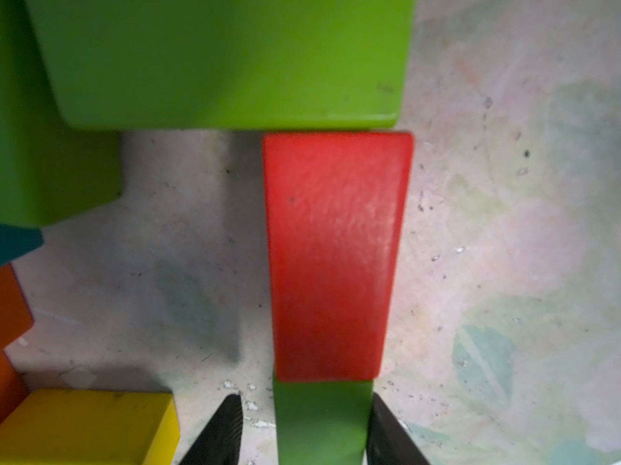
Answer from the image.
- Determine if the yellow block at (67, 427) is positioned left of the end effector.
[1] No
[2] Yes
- 2
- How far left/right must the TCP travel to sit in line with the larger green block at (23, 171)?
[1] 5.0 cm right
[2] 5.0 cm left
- 2
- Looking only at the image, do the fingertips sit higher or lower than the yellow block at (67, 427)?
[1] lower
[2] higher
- 2
